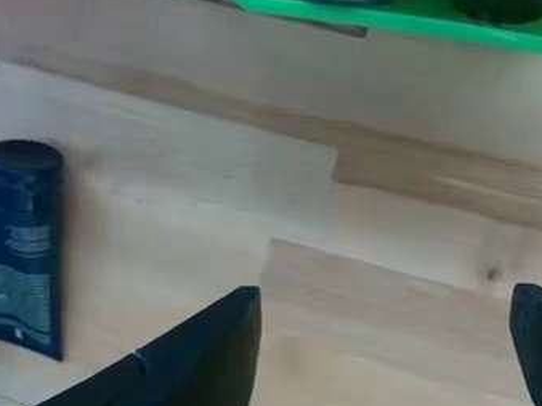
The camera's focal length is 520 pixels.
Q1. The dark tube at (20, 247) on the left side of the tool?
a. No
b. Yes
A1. b. Yes

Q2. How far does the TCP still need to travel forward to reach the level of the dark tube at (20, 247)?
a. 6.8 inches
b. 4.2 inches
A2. b. 4.2 inches

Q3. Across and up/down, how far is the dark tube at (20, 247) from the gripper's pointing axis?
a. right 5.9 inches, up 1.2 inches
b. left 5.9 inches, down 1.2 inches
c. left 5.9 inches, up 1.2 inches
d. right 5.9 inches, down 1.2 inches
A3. b. left 5.9 inches, down 1.2 inches

